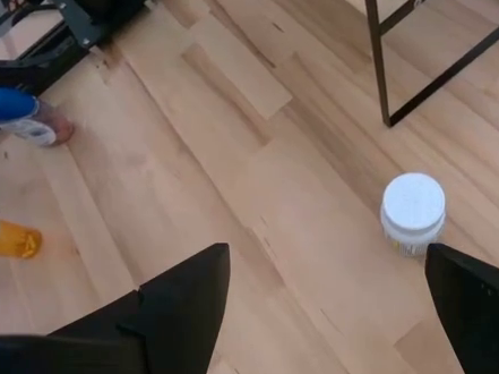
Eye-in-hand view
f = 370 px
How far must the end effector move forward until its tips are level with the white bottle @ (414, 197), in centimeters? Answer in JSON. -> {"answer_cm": 15.2}
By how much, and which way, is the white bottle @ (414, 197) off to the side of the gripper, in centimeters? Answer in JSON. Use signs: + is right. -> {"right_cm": 7.4}
